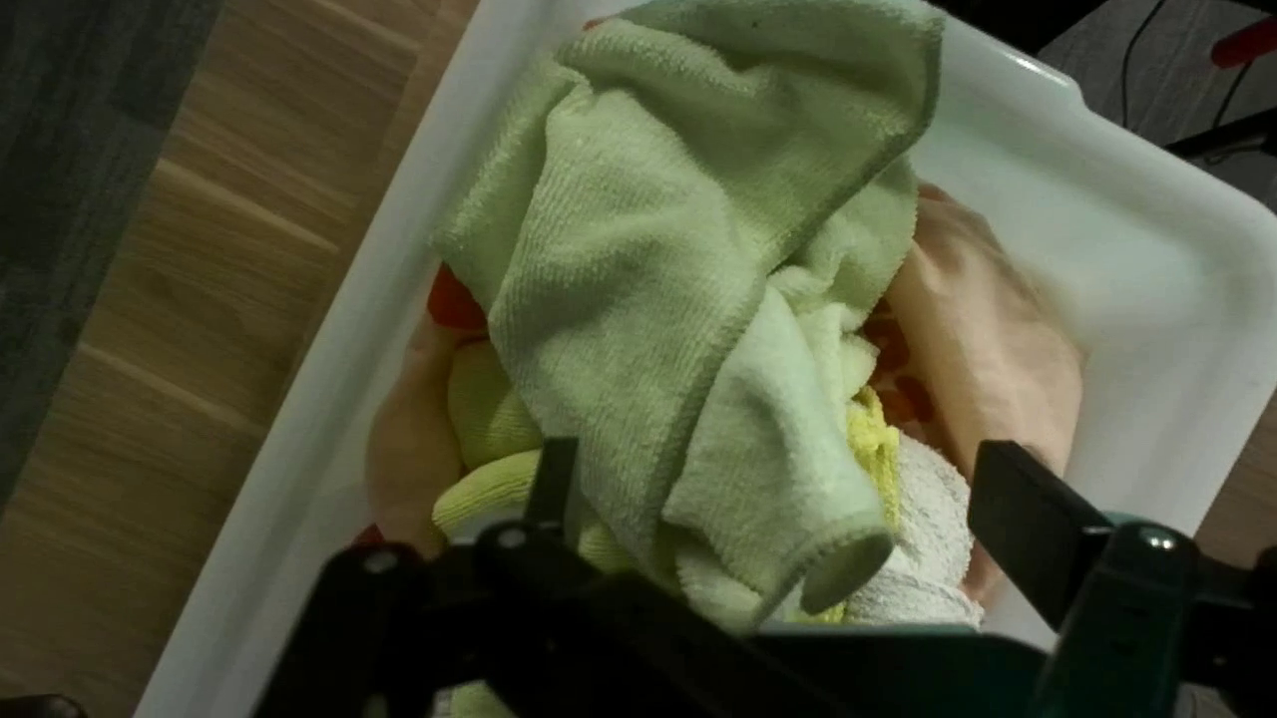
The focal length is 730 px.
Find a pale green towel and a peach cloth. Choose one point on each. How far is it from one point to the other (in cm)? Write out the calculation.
Pale green towel: pixel (702, 128), depth ≈ 24.0 cm
Peach cloth: pixel (978, 377), depth ≈ 24.6 cm
Difference across the image ≈ 12.4 cm
Depth difference = 24.6 - 24.0 = 0.6 cm
Total distance = √(difference across the image² + depth difference²) = √(12.4² + 0.6²) = 12.4 cm
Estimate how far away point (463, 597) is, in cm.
11.0
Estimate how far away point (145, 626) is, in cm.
60.1
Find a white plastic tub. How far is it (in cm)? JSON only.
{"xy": [1145, 242], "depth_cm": 24.3}
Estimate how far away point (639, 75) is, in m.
0.235
